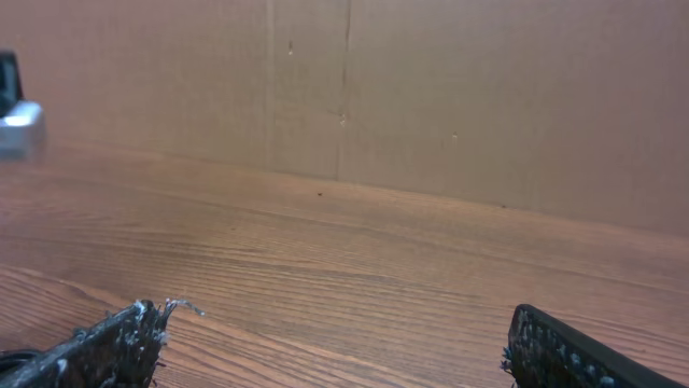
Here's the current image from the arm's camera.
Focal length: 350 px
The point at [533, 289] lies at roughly 0.402 m from the camera.
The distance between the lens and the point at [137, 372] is 0.084 m.
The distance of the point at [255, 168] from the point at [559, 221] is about 0.545 m.
